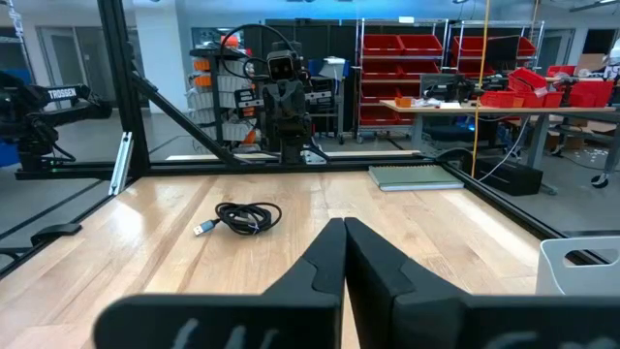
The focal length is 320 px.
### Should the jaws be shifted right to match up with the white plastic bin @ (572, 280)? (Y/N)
Y

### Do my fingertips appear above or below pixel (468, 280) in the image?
above

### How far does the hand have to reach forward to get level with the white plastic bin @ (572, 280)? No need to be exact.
16 centimeters

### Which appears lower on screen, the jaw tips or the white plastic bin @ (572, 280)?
the white plastic bin @ (572, 280)

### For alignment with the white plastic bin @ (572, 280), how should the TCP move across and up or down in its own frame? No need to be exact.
25 centimeters right, then 15 centimeters down

